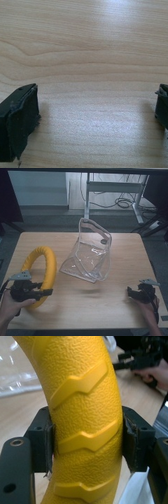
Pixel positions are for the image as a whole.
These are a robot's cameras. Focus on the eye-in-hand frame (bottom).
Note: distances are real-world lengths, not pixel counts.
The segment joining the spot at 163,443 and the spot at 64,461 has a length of 5.0 cm.
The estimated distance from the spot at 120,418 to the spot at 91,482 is 3.8 cm.
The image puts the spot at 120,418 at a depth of 8.6 cm.
